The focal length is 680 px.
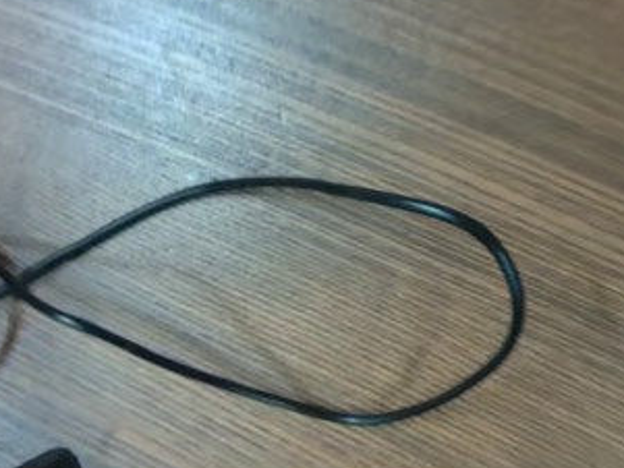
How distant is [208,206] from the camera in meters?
0.229

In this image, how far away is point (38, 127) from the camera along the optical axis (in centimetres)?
24.8

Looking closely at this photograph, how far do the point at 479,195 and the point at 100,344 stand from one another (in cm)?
13.8

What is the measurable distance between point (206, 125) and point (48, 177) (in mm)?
60

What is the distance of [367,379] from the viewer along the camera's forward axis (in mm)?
213

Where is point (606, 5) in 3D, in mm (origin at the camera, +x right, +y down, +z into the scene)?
(88, -69, 191)

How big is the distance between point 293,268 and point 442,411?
6.6cm

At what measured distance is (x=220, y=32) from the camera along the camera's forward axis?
22.8cm

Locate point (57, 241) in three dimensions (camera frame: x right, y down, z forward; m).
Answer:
(-0.086, 0.003, 0.246)

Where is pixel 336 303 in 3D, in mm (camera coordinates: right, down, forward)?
(9, 22, 216)

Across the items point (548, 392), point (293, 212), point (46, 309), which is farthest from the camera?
point (46, 309)

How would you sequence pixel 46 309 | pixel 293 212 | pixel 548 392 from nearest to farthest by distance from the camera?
pixel 548 392 < pixel 293 212 < pixel 46 309

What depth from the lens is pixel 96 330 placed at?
0.241 m

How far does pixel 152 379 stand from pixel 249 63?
0.110 metres

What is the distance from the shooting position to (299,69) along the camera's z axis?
0.722 feet

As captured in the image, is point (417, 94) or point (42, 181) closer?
point (417, 94)

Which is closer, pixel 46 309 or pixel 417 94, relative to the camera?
pixel 417 94

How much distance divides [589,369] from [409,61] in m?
0.110

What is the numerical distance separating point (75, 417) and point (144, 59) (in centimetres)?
12.4

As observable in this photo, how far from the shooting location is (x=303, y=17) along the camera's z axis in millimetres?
220

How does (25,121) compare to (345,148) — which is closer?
(345,148)

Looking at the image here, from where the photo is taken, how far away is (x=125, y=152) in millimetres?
238

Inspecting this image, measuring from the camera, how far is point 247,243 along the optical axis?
0.225 meters
